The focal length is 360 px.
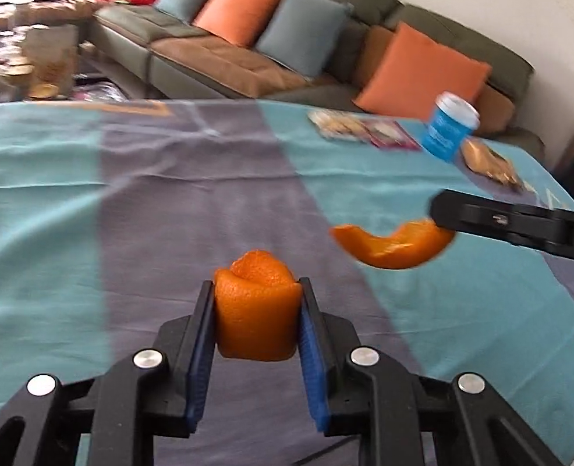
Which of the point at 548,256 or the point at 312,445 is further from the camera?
the point at 548,256

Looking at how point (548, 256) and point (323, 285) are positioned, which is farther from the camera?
point (548, 256)

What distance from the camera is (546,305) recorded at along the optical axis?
279 millimetres

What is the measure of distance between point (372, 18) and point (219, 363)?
5.596 feet

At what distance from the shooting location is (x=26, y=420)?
0.167 ft

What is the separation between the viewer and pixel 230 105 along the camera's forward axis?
1.174ft

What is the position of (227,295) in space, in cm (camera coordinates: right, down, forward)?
(-1.8, 2.0, 11.0)

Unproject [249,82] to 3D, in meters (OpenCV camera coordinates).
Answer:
(-0.133, -0.556, 1.238)

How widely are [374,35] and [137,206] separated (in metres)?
1.54

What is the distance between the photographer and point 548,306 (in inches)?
10.98

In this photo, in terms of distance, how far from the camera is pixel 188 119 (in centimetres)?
31.8

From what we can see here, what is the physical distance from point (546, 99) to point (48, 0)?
292.3 cm

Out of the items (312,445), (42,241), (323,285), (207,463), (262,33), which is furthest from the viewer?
(262,33)

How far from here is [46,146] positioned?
229 mm

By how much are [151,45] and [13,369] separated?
5.654 feet

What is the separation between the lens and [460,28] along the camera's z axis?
1.28 metres

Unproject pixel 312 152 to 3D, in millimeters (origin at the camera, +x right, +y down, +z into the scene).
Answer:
(26, -78, 341)

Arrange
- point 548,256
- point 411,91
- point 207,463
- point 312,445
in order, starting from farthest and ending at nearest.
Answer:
1. point 411,91
2. point 548,256
3. point 312,445
4. point 207,463

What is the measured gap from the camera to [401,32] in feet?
4.12

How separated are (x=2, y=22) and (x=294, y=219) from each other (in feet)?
6.78

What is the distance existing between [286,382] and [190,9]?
214.9 cm

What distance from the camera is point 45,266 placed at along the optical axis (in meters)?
0.17

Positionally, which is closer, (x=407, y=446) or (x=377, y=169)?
(x=407, y=446)
